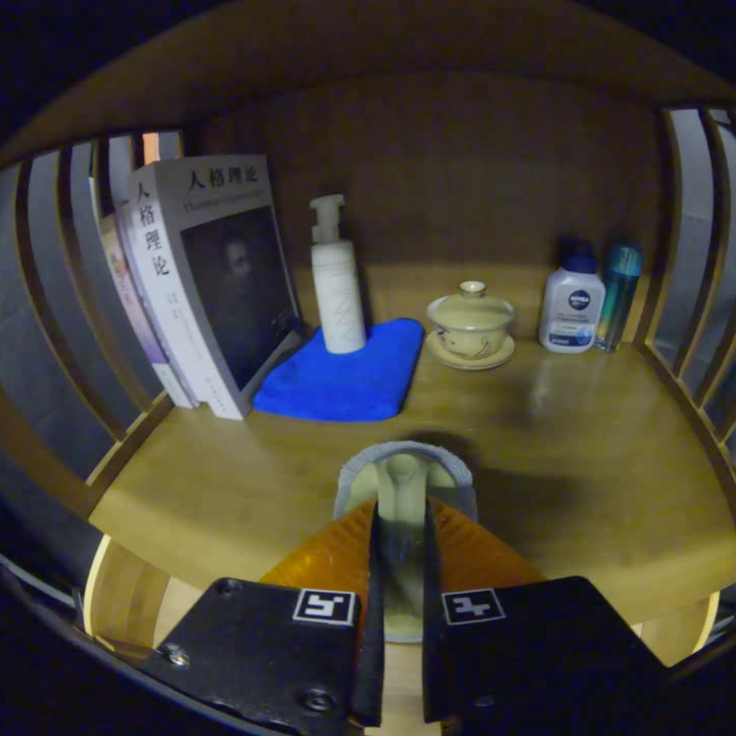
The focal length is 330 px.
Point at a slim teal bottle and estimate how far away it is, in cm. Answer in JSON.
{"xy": [624, 254], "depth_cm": 24.8}
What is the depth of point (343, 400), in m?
0.267
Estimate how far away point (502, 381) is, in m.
0.297
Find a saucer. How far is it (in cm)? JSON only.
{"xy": [496, 359], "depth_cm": 30.2}
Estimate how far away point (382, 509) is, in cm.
12.9
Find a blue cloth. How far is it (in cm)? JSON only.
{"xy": [323, 386], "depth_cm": 27.5}
